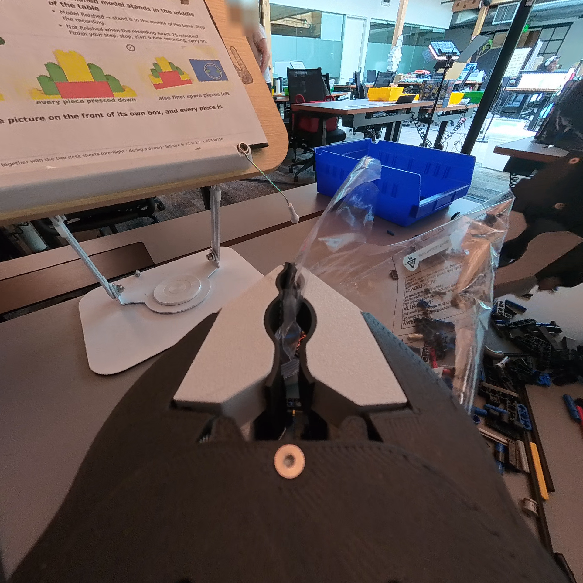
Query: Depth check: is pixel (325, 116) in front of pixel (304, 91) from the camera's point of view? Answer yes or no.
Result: yes
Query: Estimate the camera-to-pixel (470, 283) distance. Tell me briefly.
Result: I'd estimate 15.6 cm.
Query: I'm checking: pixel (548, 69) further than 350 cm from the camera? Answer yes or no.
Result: yes
